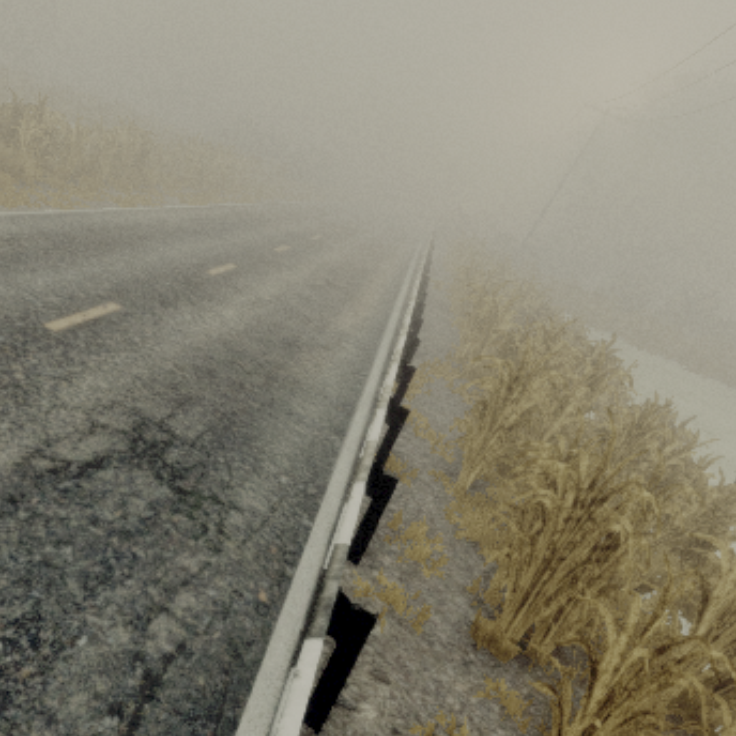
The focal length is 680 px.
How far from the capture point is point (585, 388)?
10381 mm

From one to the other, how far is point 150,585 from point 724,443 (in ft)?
77.4

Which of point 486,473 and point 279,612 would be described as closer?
point 279,612

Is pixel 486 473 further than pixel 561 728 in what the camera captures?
Yes

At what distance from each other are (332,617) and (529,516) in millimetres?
3067

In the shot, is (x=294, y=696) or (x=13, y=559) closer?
(x=294, y=696)

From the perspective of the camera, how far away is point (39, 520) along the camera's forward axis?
4.31m

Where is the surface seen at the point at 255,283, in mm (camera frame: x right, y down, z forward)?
(-2351, -1722, 13743)

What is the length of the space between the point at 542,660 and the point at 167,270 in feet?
28.7

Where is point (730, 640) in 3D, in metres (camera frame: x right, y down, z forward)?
(2.82, 2.19, 6.10)

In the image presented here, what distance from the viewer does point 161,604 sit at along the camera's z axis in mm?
4201

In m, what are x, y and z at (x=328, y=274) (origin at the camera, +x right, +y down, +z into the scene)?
(-1.17, -2.49, 18.36)

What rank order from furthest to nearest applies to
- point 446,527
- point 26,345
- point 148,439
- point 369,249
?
point 369,249
point 446,527
point 26,345
point 148,439

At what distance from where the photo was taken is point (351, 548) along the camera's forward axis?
5.97m

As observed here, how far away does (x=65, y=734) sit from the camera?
10.1 feet

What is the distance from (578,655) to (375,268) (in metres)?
18.3

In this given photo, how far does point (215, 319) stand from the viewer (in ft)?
33.6

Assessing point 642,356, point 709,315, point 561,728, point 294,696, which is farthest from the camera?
point 709,315
